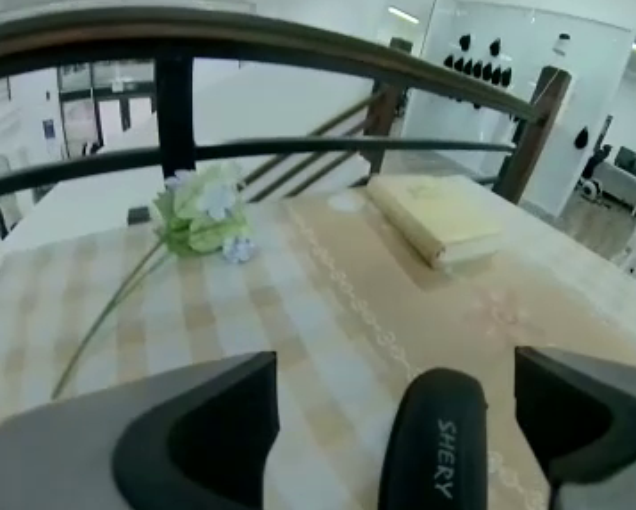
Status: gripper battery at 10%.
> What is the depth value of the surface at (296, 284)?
Approximately 0.32 meters.
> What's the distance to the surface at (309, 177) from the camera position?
Approximately 2.30 meters.
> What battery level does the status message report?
The status message reports a gripper battery level of 10%.
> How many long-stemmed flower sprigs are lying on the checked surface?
There is one flower sprig lying on it.
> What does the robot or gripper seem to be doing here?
It seems to be getting ready to pick up or move something on the table, though it isn't holding anything yet.
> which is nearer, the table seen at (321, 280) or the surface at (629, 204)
The table seen at (321, 280).
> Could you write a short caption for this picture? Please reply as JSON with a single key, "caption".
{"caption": "A gripper reaches over a checkered tablecloth with an artificial-looking flower and a pale yellow book-like object beside a railing."}
